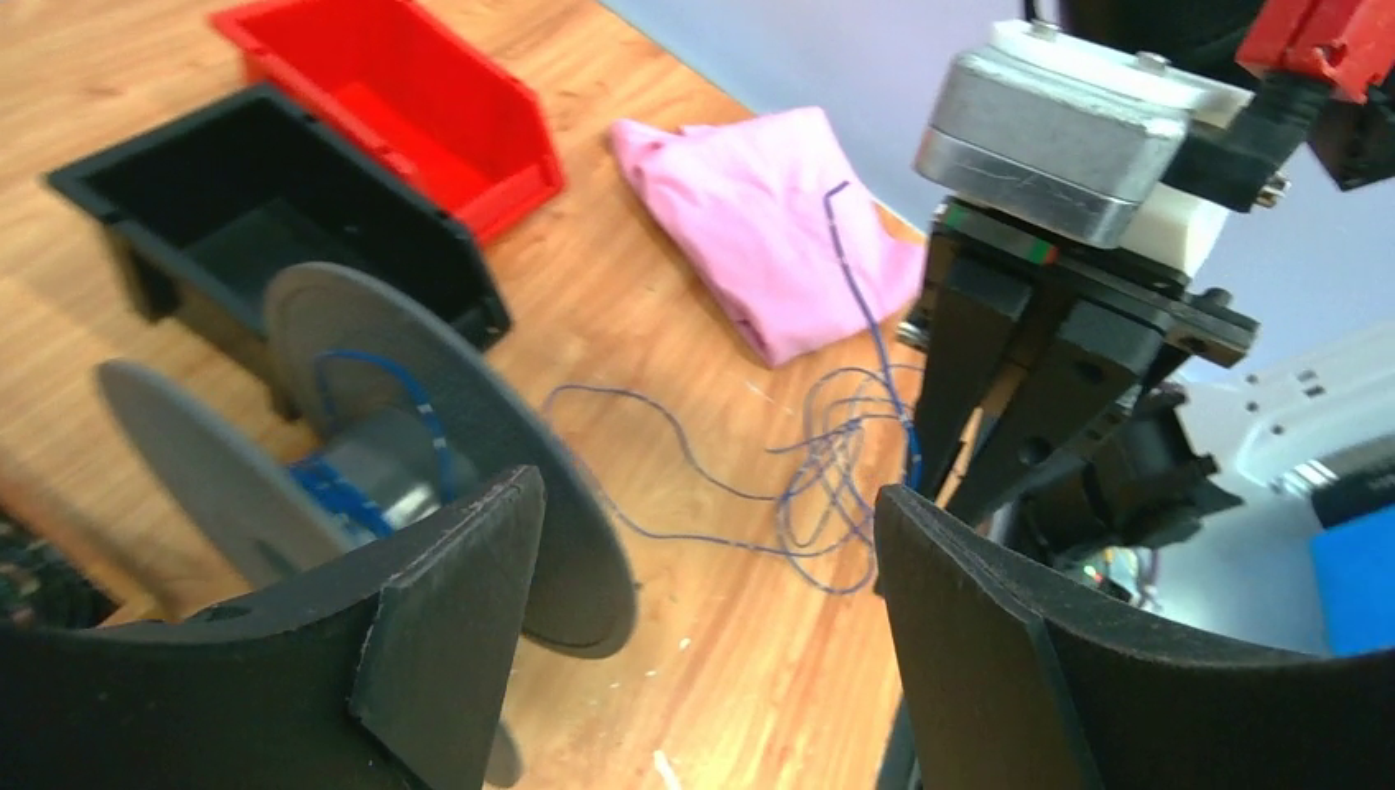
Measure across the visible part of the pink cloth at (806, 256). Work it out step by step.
True size ~ 21.5 cm
Edges: (711, 126), (860, 331)
Apparent size = sqrt((860 - 711)**2 + (331 - 126)**2) = 253 px
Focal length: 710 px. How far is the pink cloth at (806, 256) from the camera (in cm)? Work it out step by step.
Distance = focal length * true size / apparent size = 710 * 21.5 / 253 = 60.3 cm
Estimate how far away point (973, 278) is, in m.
0.18
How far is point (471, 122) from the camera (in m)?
0.49
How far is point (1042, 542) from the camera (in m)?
0.53
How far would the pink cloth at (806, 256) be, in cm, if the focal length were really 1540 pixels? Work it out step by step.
Distance = focal length * true size / apparent size = 1540 * 21.5 / 253 = 130.9 cm
